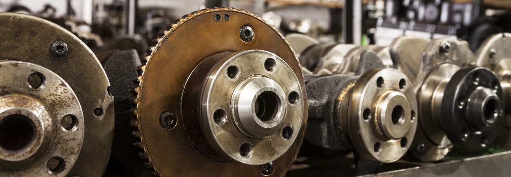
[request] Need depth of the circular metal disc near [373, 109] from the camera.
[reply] 0.745 meters
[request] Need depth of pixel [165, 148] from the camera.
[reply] 0.631 meters
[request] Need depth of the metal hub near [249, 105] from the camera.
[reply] 0.612 meters
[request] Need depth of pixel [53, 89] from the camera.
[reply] 0.584 meters
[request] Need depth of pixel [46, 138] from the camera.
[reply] 0.570 meters
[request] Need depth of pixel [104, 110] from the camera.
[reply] 0.640 meters
